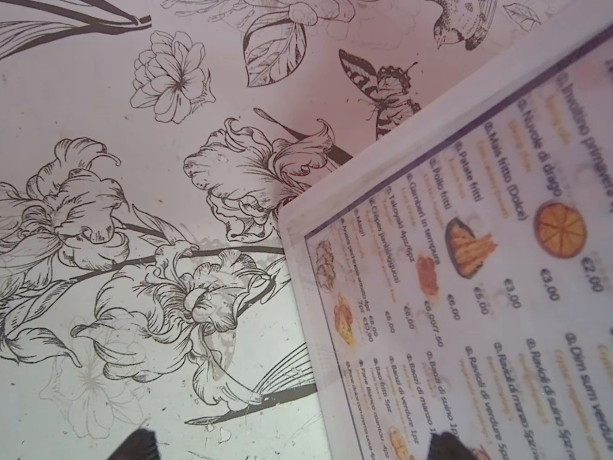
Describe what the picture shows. A printed Italian-language menu with small food photos lies on a pale surface decorated with line drawings of flowers and a butterfly, with dark gripper tips at the bottom edge.
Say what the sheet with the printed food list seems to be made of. Paper, possibly laminated
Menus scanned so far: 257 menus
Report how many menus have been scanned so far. 257 menus
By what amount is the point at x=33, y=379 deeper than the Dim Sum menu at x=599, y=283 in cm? 9.3 centimeters
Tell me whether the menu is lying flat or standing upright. The menu is lying flat.
